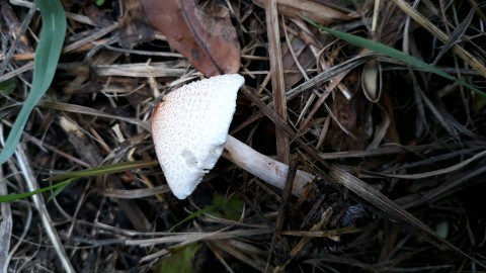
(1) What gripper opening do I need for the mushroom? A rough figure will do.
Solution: Best guess: 2 in.
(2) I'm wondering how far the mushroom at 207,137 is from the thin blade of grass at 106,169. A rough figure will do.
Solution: It's about 2 in.
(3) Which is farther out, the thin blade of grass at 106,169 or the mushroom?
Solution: The thin blade of grass, it's more distant.
